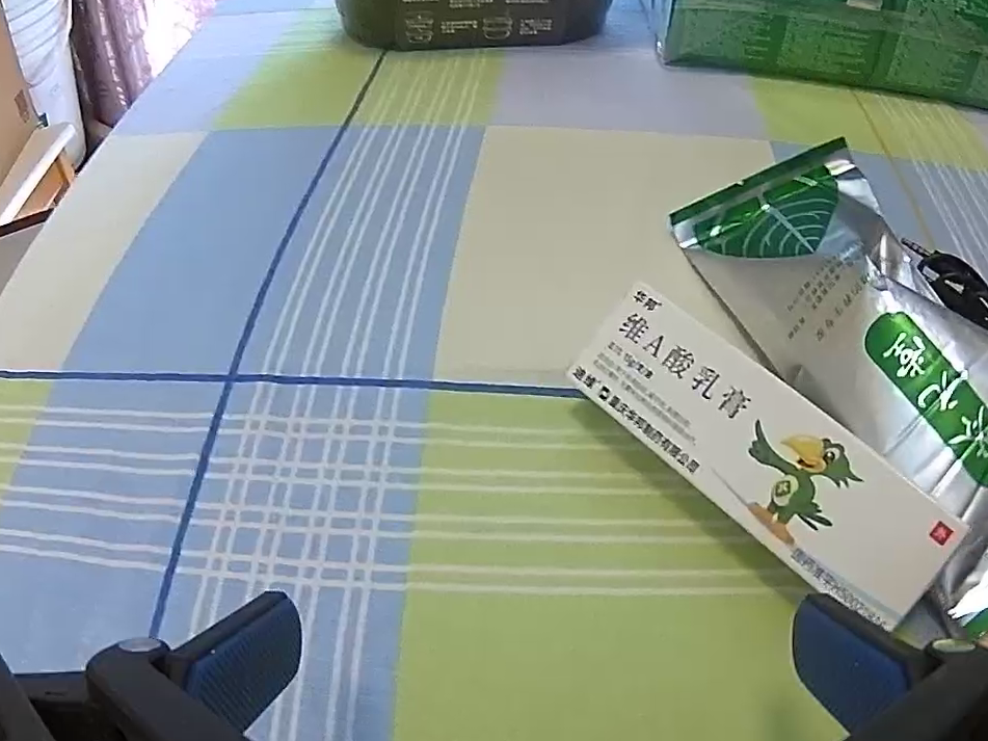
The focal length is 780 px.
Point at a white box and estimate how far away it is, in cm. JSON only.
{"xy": [792, 474], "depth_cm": 20.1}
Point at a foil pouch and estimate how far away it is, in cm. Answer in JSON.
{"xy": [798, 248], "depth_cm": 26.1}
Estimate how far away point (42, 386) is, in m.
0.248
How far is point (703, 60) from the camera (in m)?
0.416
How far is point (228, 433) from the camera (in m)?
0.240
